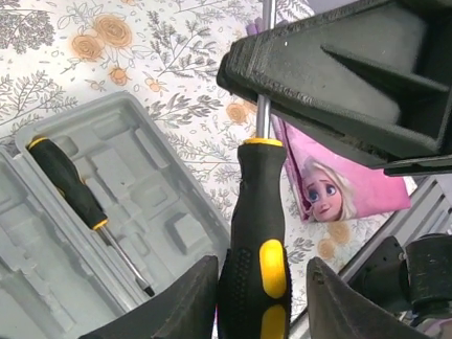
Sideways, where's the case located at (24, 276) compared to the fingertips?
176 mm left
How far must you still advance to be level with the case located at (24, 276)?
around 74 mm
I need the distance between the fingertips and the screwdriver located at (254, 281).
around 19 mm
